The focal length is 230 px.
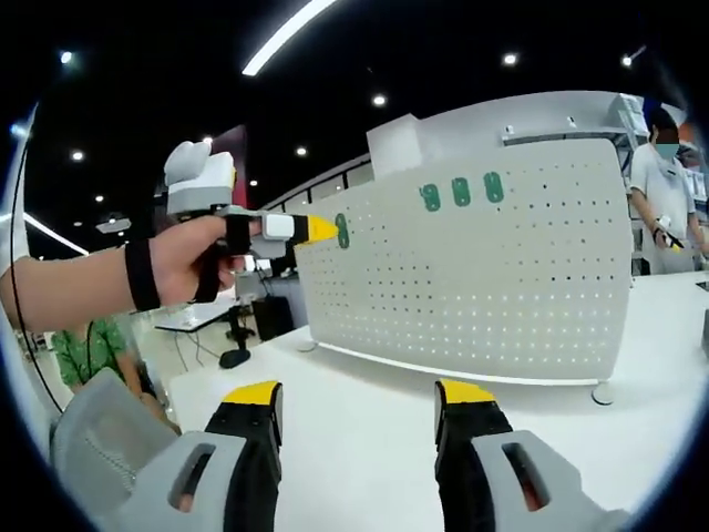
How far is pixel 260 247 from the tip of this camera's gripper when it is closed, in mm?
156

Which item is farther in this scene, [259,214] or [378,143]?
[378,143]

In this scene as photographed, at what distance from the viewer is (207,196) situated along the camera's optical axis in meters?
0.165

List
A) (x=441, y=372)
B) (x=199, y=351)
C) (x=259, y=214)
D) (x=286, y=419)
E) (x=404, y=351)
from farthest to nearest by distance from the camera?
1. (x=199, y=351)
2. (x=404, y=351)
3. (x=441, y=372)
4. (x=286, y=419)
5. (x=259, y=214)

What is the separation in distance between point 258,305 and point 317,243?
243.6 cm

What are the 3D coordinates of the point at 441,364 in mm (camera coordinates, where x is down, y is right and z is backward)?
(167, 154, -394)

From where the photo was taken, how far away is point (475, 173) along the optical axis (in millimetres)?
291

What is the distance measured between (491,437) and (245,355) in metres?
0.655

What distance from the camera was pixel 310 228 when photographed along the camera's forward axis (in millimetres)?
234

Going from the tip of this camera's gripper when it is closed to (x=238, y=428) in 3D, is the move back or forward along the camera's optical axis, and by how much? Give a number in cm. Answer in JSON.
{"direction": "back", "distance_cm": 6.9}

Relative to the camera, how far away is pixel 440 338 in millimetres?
387

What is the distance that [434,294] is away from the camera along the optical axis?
37.9 cm

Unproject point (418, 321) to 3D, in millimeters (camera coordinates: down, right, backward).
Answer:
(87, 108, -412)

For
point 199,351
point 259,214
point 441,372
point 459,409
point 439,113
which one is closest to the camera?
point 459,409

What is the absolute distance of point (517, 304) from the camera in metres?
0.288

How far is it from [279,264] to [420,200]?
288.3 cm

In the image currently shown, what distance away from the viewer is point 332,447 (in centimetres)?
25.6

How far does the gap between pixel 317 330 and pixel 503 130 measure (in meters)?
2.219

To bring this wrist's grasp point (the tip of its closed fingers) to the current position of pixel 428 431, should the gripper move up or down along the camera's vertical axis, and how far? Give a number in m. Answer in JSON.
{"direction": "down", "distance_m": 0.161}

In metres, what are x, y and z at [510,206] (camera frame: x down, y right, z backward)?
(-0.095, 0.213, -0.270)

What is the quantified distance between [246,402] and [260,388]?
1.4 cm

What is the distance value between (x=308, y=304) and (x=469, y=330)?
0.423 meters

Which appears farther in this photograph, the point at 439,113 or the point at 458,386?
the point at 439,113

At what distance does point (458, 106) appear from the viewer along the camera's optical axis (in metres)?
2.177

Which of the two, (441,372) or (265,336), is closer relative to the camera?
(441,372)

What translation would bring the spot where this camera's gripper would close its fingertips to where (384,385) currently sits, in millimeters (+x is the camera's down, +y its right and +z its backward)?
(150, 37, -270)

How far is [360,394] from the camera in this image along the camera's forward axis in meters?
0.381
